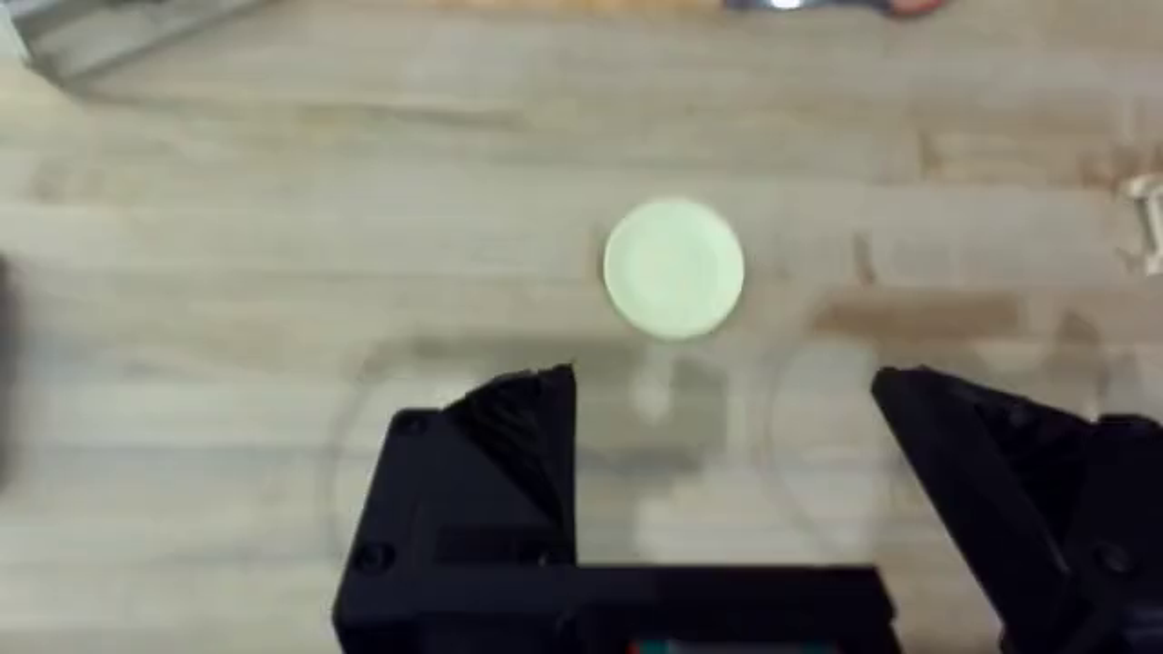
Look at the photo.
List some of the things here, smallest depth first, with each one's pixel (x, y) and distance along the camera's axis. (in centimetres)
white round lid: [673, 267]; 54.2 cm
silver metal part: [1147, 191]; 57.0 cm

